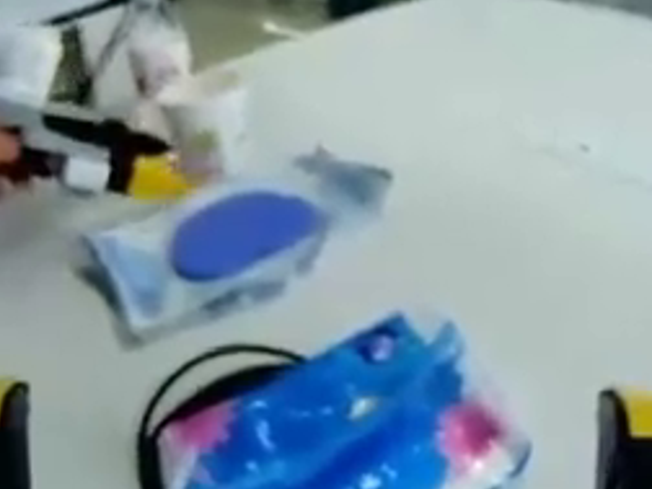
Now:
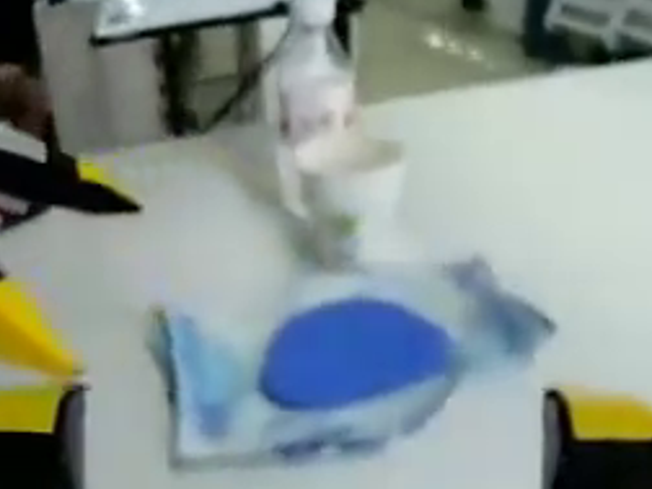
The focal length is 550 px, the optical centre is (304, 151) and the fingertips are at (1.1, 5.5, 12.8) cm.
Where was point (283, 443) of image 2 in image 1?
[208, 301]
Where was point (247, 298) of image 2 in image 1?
[144, 216]
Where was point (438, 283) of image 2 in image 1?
[292, 171]
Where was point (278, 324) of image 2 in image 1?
[175, 227]
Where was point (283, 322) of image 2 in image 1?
[179, 224]
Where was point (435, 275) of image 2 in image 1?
[289, 166]
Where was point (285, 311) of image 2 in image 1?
[178, 217]
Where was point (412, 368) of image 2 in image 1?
[290, 232]
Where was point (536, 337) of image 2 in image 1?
[380, 189]
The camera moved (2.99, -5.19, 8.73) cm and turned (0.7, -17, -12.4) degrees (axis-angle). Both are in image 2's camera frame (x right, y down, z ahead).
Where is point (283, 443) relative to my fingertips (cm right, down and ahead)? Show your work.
Same point in image 1: (208, 301)
Lens distortion: too large to triangulate
Depth by eye: about 24.3 cm
Right of the camera: about -1.1 cm
Down from the camera: about 14.4 cm
From the fingertips = (right, down, depth) - fingertips = (-1.1, 14.4, 24.3) - (1.1, 5.5, 12.8) = (-2.2, 8.9, 11.5) cm
Between the fingers? no
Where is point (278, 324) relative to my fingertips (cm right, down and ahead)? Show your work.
Same point in image 1: (175, 227)
Lens distortion: small
With the camera's turn undone = (175, 227) rotated by (-0.7, 17, 12.4) degrees = (326, 220)
Disparity in y = 220 - 324 = -104 px
Pixels from centre = 220 - 151 = 69 px
Depth = (focal length * move down - pixels from centre * move ahead) / disparity = (550 * (-5.19) - 69 * 8.73) / (-104) = (-2854.5 - 602.37) / (-104) = -3456.87 / (-104) = 33.2 cm
Right of the camera: about -1.7 cm
Down from the camera: about 10.9 cm
From the fingertips = (right, down, depth) - fingertips = (-1.7, 10.9, 33.2) - (1.1, 5.5, 12.8) = (-2.8, 5.4, 20.4) cm
Between the fingers? no
